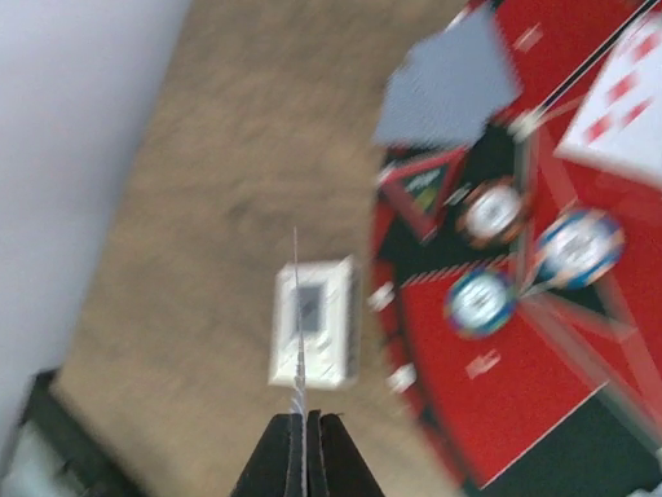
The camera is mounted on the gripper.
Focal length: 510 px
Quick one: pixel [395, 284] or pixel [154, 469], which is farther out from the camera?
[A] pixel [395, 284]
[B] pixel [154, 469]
[B] pixel [154, 469]
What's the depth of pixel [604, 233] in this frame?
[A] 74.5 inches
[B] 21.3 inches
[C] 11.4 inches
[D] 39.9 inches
[C] 11.4 inches
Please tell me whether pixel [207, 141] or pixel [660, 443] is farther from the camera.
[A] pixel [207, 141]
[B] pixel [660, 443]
[A] pixel [207, 141]
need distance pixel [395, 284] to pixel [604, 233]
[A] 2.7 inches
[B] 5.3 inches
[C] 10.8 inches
[B] 5.3 inches
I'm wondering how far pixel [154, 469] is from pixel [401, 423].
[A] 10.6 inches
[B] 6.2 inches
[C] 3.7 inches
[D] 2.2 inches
[A] 10.6 inches
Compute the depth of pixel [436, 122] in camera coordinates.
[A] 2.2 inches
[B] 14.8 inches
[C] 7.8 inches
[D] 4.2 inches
[B] 14.8 inches
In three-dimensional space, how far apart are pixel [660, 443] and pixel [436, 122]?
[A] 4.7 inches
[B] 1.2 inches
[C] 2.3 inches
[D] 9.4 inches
[D] 9.4 inches
